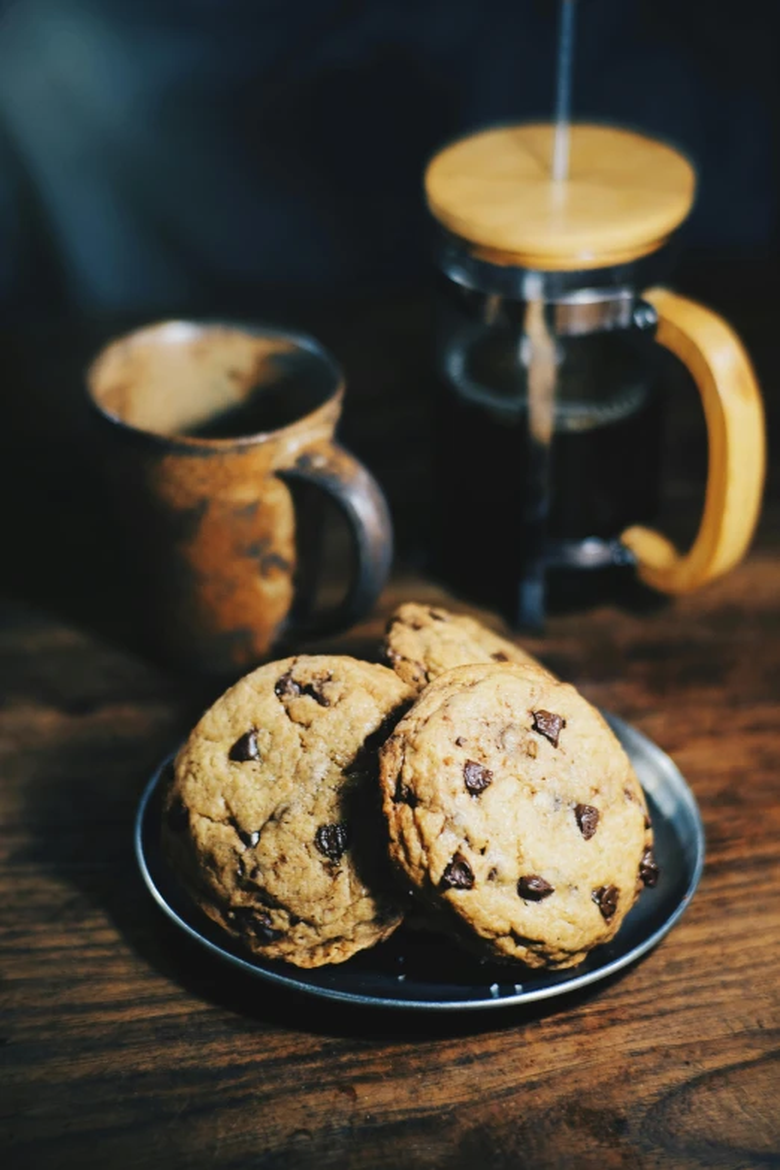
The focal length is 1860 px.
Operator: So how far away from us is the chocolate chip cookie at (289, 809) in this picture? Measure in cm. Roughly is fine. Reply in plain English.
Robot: The distance between the lens and the chocolate chip cookie at (289, 809) is 53 cm.
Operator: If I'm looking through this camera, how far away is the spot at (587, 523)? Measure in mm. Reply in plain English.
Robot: The spot at (587, 523) has a depth from the camera of 697 mm.
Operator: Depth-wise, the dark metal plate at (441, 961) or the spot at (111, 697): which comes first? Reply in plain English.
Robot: Weighing the dark metal plate at (441, 961) against the spot at (111, 697) for camera distance, the nearer is the dark metal plate at (441, 961).
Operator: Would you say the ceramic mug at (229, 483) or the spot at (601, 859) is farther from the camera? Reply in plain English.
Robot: Checking the ceramic mug at (229, 483) against the spot at (601, 859), the farther from the camera turns out to be the ceramic mug at (229, 483).
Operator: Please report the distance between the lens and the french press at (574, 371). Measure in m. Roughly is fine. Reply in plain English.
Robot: From where the picture was taken, the french press at (574, 371) is about 0.70 m away.
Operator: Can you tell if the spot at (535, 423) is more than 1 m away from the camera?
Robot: no
